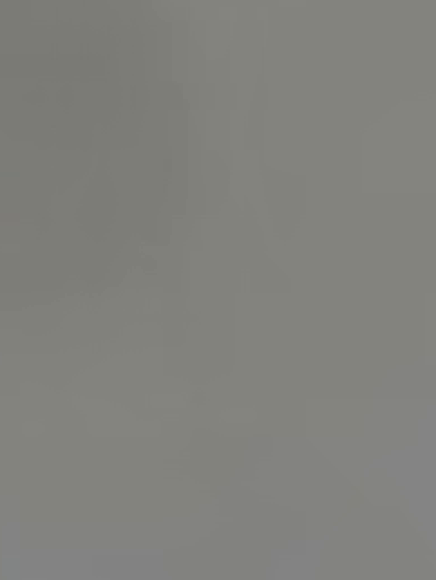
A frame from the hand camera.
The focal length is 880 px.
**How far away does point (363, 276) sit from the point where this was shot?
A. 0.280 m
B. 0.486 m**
A

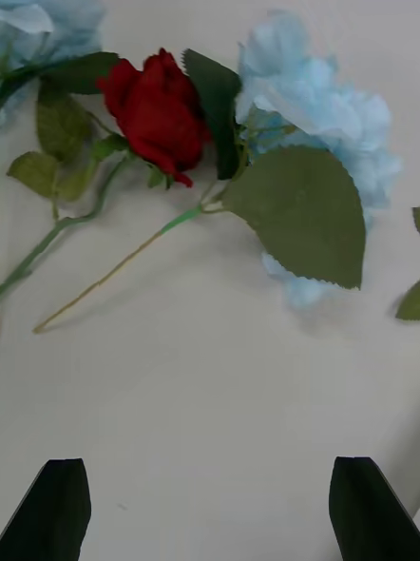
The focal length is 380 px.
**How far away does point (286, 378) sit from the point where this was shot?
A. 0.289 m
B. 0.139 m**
A

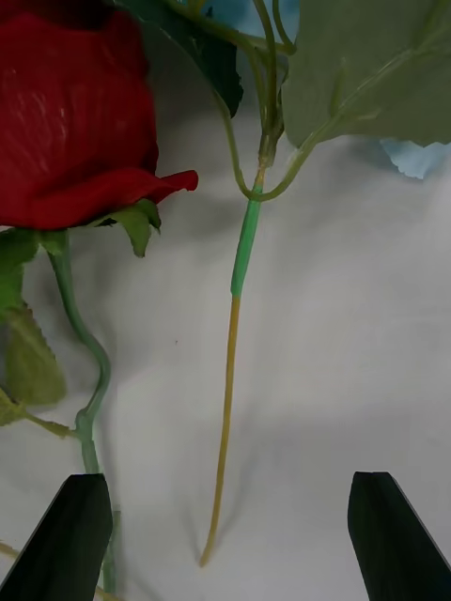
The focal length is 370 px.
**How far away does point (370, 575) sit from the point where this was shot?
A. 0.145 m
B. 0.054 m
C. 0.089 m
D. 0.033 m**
C

